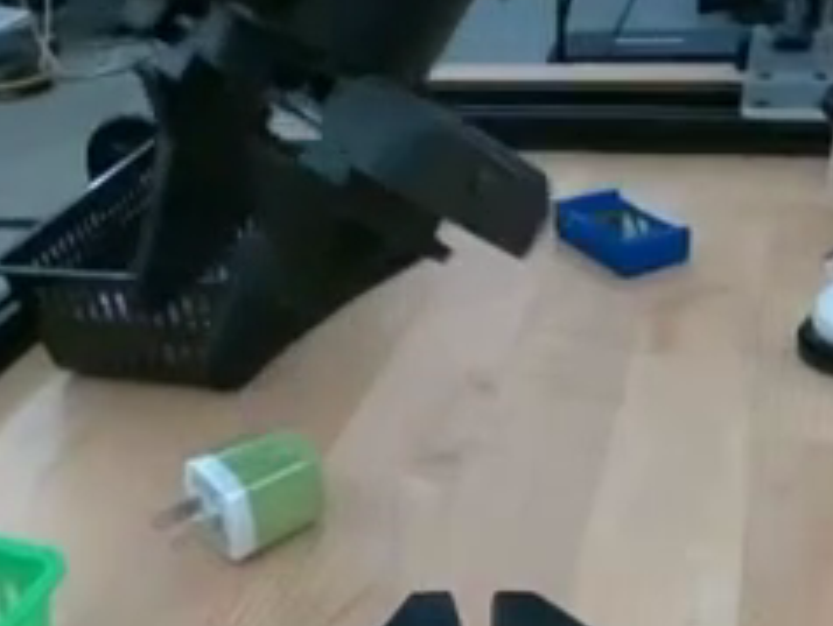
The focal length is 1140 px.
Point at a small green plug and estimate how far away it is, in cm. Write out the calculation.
Position in the image: (257, 501)
Endpoints: (222, 447), (270, 544)
Apparent size = √((270 − 222)² + (544 − 447)²) = 108 px
Real size ≈ 3.3 cm
Distance from the camera = focal length × real size / apparent size = 1140 × 3.3 / 108 = 34.8 cm
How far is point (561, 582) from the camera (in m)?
0.33
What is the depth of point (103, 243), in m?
0.51
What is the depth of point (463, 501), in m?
0.37
